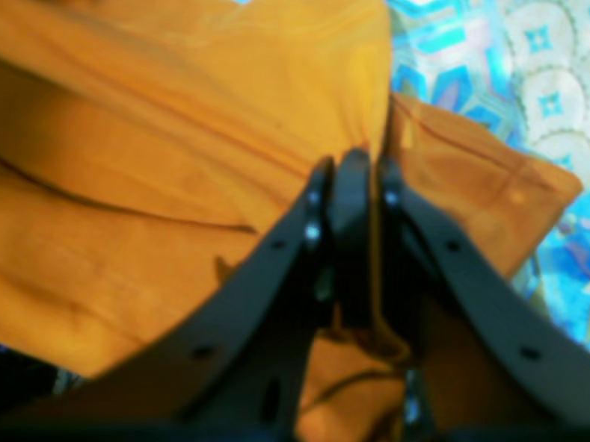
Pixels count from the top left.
Operator: Give the depth of the spot at pixel (539, 302) relative to the camera.
Robot: 17.7 cm
Operator: I'm trying to figure out if the spot at pixel (259, 378) or the spot at pixel (538, 291) is closer to the camera. Which?
Robot: the spot at pixel (259, 378)
Operator: Looking at this photo, what's the depth of the spot at pixel (526, 42)?
Robot: 15.6 cm
